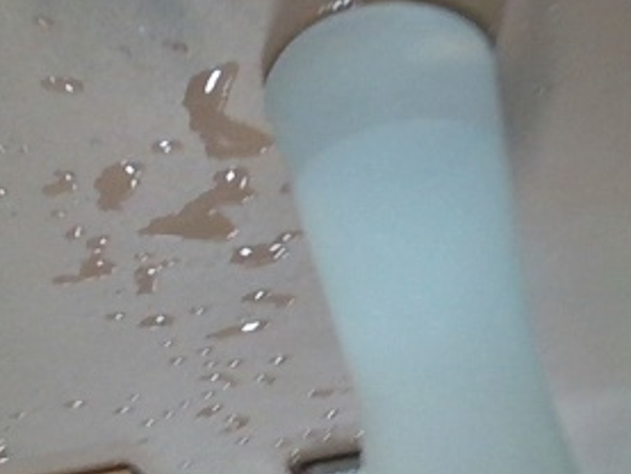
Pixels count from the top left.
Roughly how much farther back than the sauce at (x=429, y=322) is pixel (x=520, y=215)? roughly 0.166 meters
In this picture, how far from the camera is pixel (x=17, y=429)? roughly 0.505 meters
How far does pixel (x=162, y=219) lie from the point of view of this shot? roughly 0.330 meters
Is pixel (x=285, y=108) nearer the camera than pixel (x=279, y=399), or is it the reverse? pixel (x=285, y=108)
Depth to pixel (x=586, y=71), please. roughly 0.285 meters
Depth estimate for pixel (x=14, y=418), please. roughly 0.489 meters
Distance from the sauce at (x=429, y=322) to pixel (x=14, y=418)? roughly 0.352 meters
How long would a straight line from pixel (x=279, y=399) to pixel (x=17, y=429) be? roughly 0.147 meters
